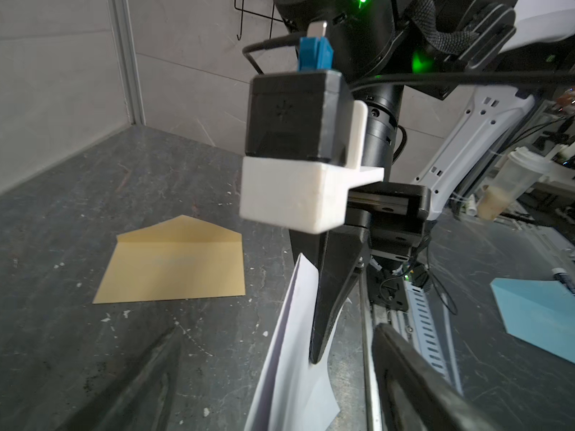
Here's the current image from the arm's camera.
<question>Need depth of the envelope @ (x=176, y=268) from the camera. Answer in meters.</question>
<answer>~0.411m.</answer>
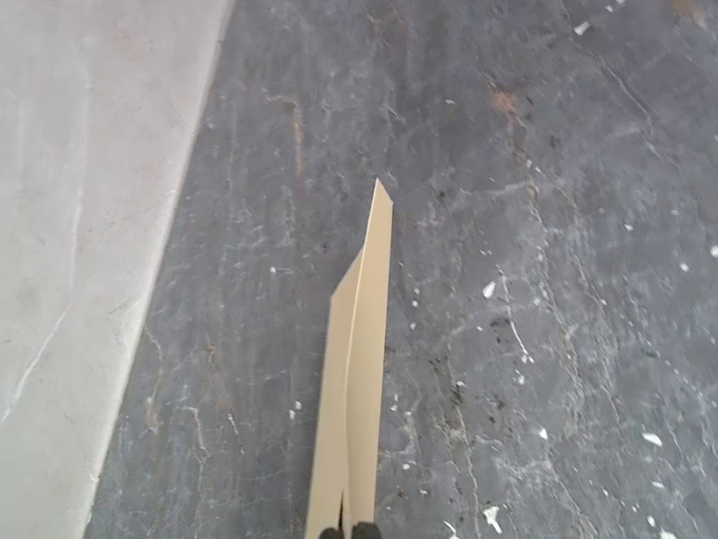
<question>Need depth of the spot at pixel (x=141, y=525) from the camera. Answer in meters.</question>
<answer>~0.356m.</answer>
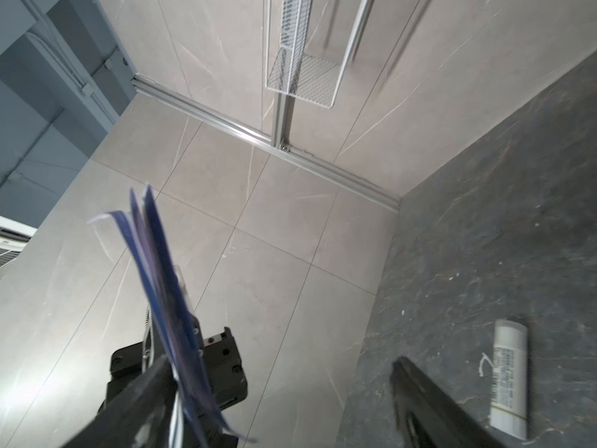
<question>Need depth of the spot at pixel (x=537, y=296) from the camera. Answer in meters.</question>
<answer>~0.285m.</answer>
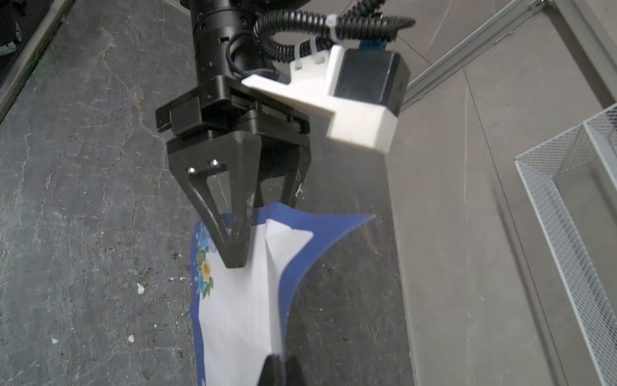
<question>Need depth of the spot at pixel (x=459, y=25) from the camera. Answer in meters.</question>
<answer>~0.700m.</answer>
